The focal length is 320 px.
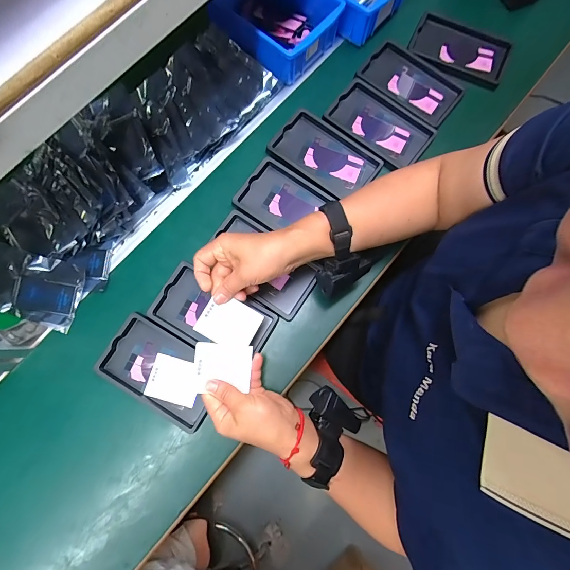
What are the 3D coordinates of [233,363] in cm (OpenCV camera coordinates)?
(-6.3, 9.6, 38.3)

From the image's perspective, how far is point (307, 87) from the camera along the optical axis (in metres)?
0.533

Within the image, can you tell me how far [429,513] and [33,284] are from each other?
20.89 inches

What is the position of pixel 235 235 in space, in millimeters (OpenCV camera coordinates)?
(-56, -56, 359)

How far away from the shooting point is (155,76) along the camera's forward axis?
494mm

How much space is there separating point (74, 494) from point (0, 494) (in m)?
0.092

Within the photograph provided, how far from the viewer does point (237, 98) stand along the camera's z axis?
48.7 centimetres

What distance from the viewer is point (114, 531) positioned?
389 millimetres

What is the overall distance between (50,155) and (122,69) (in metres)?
0.213

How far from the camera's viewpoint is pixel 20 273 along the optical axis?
442 mm

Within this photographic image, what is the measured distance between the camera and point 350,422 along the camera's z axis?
1.286 ft

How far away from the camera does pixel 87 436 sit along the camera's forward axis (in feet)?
1.340

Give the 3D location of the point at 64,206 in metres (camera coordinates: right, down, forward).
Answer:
(-0.309, -0.111, 0.441)

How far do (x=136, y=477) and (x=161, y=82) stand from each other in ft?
1.874

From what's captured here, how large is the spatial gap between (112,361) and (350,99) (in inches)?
20.97

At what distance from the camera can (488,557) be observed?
188mm

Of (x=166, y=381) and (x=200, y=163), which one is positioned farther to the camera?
(x=200, y=163)

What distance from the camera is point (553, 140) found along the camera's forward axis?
9.75 inches

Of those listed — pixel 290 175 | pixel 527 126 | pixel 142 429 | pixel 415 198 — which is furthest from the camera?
pixel 290 175

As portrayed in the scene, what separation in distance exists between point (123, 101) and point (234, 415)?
18.34 inches

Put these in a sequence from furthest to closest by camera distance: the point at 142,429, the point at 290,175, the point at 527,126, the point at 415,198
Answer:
the point at 290,175 > the point at 142,429 > the point at 415,198 > the point at 527,126

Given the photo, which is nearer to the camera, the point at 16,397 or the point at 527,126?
the point at 527,126

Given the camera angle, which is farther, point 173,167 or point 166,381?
point 173,167
